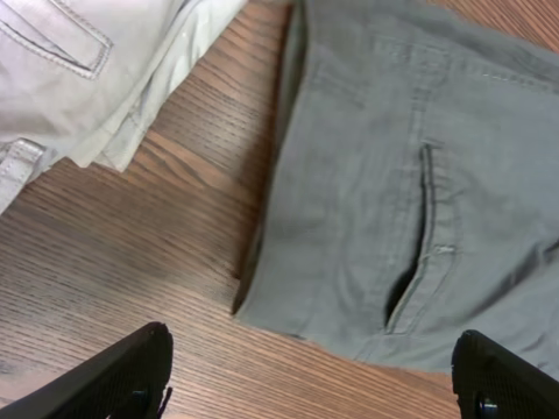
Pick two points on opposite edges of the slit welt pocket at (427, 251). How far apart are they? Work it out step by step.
Real size ≈ 12.6 cm
Endpoints: (412, 326), (446, 164)
Size in pixels = sqrt((446 - 412)^2 + (326 - 164)^2) = 166 px
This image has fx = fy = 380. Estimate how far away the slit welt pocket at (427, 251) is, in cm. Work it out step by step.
Depth = focal length * real size / size in pixels = 380 * 12.6 / 166 = 28.8 cm
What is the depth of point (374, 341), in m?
0.288
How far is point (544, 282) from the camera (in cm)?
32.9
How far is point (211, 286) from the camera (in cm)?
24.9
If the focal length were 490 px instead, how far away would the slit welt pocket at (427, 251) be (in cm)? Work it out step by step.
Depth = focal length * real size / size in pixels = 490 * 12.6 / 166 = 37.2 cm
